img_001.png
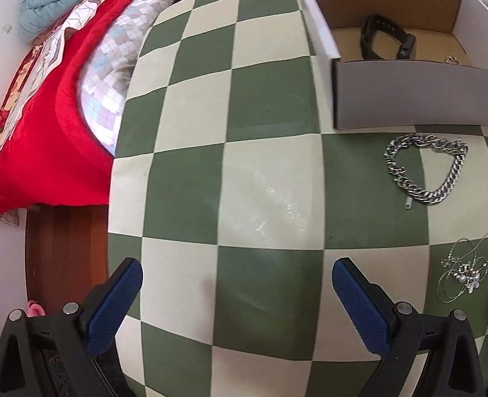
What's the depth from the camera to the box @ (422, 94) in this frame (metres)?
approx. 0.093 metres
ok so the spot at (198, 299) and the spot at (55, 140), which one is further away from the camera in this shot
the spot at (55, 140)
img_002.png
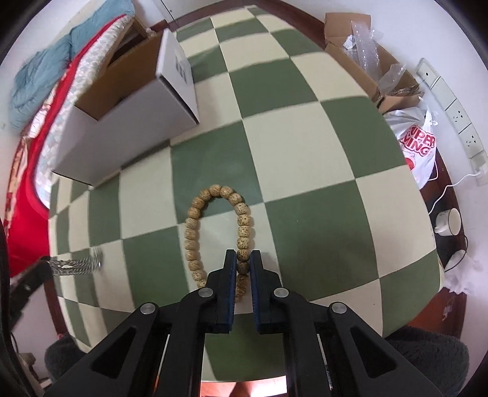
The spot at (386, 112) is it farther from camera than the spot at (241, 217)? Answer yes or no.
yes
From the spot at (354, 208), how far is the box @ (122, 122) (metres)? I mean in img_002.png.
approx. 0.198 metres
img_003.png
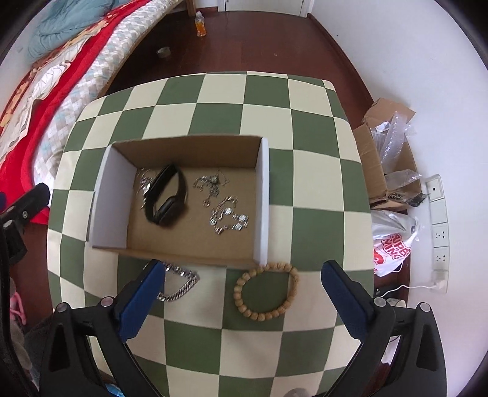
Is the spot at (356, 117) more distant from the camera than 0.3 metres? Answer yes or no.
yes
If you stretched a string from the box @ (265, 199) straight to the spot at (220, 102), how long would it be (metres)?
approx. 0.194 metres
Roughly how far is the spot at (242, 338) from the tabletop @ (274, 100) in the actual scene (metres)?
approx. 0.339 metres
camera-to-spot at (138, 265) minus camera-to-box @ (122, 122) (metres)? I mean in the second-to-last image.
approx. 0.029 metres
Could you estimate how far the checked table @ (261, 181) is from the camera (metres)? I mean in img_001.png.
approx. 0.159 metres
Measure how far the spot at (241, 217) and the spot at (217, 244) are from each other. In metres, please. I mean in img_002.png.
approx. 0.028 metres
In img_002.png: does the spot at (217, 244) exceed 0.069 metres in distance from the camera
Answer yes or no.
yes
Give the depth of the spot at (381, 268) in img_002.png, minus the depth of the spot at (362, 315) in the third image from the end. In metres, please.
0.031 metres
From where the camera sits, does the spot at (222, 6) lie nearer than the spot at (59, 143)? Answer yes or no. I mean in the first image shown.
yes
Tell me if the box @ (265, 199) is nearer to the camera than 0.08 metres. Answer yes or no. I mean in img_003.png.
no
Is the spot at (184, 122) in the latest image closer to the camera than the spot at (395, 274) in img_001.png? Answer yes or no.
no
